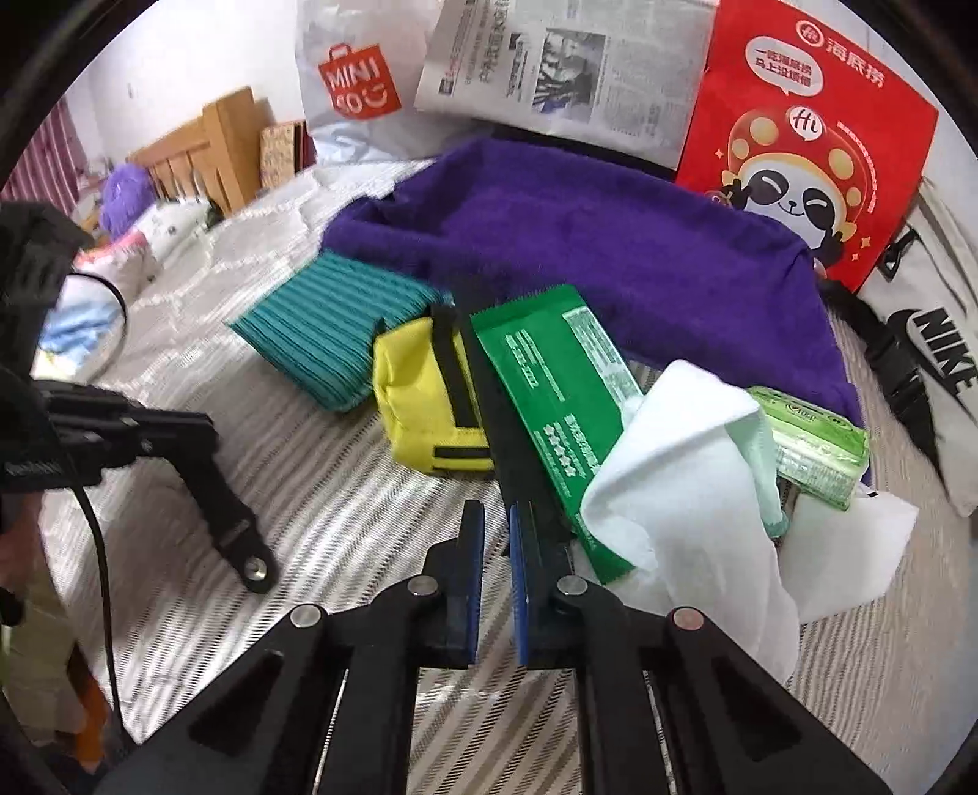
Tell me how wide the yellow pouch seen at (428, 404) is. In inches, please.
1.6 inches
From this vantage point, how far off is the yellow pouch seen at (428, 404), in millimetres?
146 millimetres
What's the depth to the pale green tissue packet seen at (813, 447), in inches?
4.2 inches
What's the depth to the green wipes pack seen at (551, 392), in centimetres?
15.6 centimetres
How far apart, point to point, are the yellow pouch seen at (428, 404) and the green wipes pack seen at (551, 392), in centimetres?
5.1 centimetres
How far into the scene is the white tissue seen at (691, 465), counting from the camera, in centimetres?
9.4 centimetres
